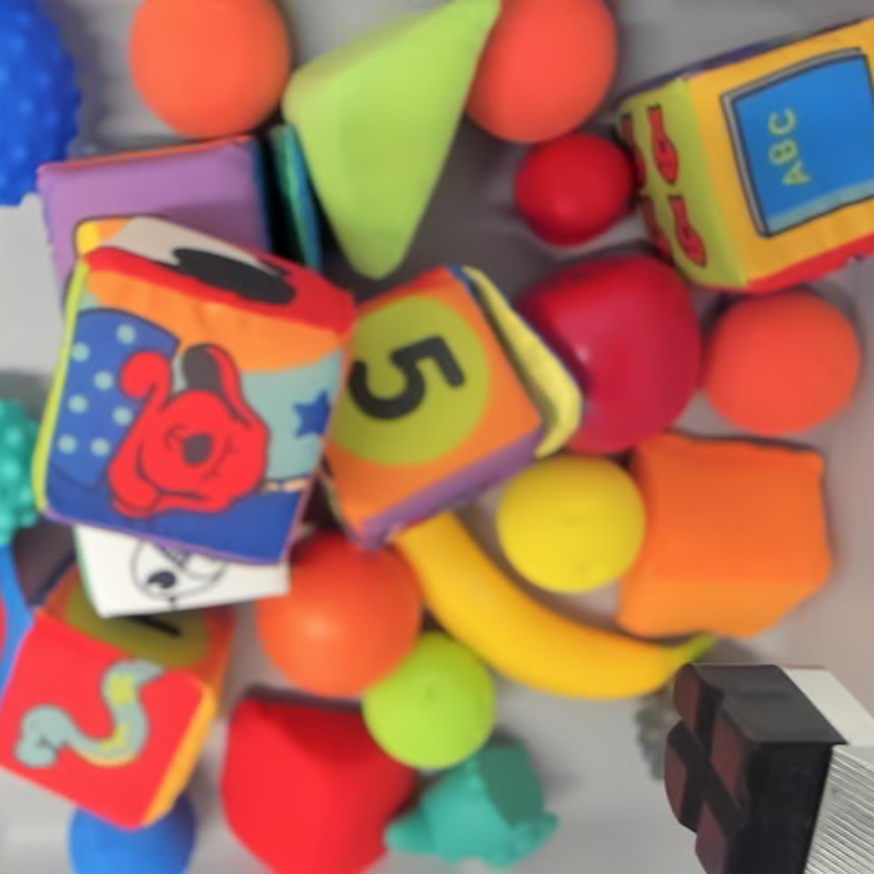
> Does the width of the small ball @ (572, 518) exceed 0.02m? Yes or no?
yes
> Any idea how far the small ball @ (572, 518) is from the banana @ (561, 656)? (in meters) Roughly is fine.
0.08
